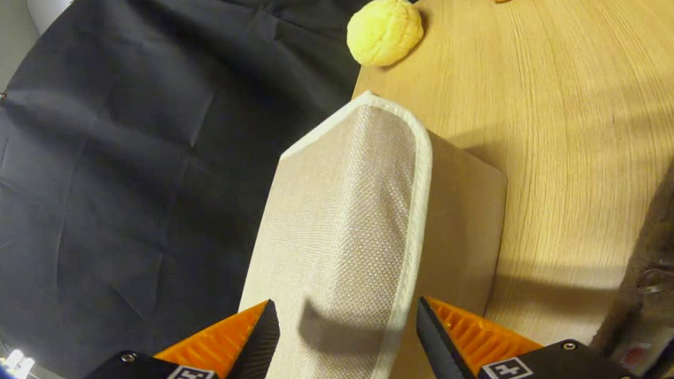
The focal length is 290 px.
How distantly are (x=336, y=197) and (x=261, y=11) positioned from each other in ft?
3.317

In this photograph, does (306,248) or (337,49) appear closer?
(306,248)

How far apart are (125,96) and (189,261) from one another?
672 mm

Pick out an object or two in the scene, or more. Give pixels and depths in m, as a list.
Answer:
- wooden table (563, 86): 0.207 m
- yellow bun-shaped toy (384, 30): 0.435 m
- beige fabric storage box (461, 228): 0.196 m

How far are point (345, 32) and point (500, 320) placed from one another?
41.17 inches

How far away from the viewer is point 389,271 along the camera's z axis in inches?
5.60

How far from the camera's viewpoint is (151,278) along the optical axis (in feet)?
2.521

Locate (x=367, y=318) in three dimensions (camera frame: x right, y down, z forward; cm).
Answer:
(1.6, 7.6, 13.5)

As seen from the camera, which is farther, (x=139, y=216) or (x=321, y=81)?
(x=321, y=81)

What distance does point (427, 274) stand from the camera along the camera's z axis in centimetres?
17.3

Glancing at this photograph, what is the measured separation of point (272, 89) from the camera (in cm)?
94.5

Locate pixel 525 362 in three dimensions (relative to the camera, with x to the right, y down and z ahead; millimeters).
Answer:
(61, 65, 62)

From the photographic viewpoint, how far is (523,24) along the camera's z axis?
25.9 centimetres

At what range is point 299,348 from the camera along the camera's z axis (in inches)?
5.73

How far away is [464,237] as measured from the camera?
19.7 cm

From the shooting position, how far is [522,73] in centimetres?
25.7

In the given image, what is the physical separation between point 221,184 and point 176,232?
23.3 centimetres

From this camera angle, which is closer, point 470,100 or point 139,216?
point 470,100
